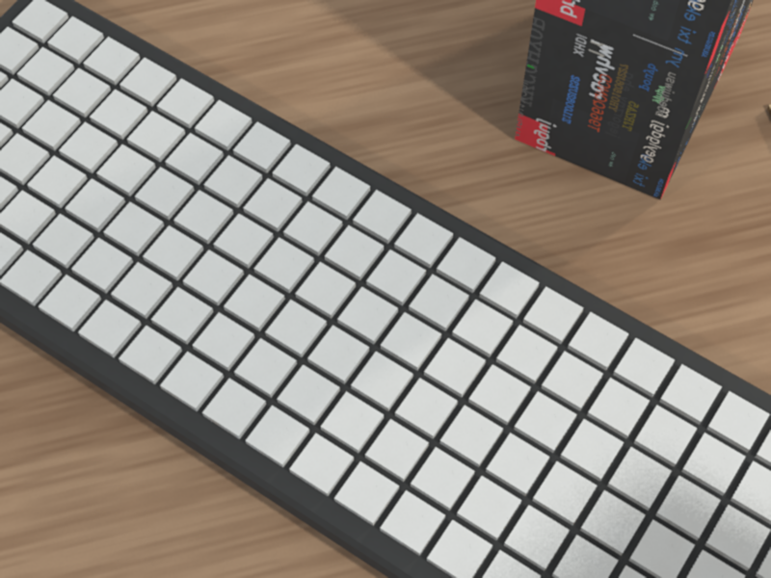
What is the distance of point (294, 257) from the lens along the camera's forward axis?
1.649ft

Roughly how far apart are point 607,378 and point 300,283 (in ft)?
0.390

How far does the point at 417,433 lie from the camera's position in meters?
0.474

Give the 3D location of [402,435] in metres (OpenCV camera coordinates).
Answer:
(0.006, 0.052, 0.470)

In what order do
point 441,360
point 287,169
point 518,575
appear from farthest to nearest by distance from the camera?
point 287,169 → point 441,360 → point 518,575

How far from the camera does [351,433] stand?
47.0 centimetres

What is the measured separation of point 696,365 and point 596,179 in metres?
0.095

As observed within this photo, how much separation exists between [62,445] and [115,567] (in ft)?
0.168

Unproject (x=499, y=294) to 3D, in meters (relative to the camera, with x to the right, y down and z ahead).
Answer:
(0.042, 0.002, 0.495)

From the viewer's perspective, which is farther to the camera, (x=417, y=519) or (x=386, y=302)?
(x=386, y=302)

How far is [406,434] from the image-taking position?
0.470 metres

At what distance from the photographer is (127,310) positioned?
1.627 feet

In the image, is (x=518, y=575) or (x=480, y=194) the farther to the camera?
(x=480, y=194)

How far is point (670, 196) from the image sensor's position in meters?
0.538

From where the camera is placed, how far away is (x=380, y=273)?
1.639 feet

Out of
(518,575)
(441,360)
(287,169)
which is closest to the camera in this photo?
(518,575)

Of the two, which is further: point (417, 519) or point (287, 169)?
point (287, 169)

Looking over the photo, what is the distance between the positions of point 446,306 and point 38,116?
0.182m

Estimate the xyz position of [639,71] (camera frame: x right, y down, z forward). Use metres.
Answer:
(0.091, -0.078, 0.476)

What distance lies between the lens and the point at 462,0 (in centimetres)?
58.3

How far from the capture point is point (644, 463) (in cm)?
46.5

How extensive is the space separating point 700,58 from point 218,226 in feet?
0.615

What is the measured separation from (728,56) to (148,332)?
0.863 ft
